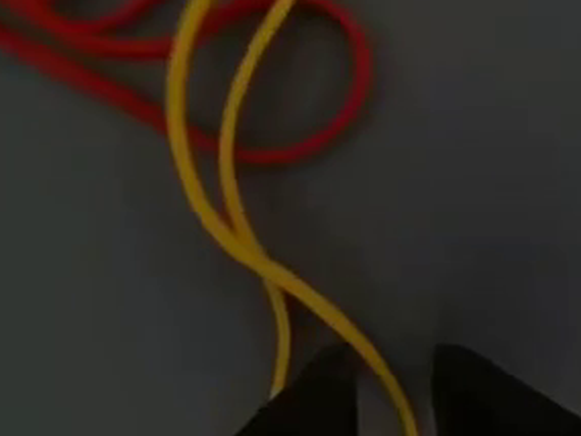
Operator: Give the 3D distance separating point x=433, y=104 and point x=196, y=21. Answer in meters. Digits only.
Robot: 0.035
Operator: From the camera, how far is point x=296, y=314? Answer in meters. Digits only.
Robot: 0.108
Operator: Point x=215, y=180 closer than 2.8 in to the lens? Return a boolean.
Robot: false
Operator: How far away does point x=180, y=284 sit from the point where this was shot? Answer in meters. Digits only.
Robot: 0.110
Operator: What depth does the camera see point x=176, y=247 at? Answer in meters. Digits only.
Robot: 0.108
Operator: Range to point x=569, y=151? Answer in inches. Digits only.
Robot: 3.7
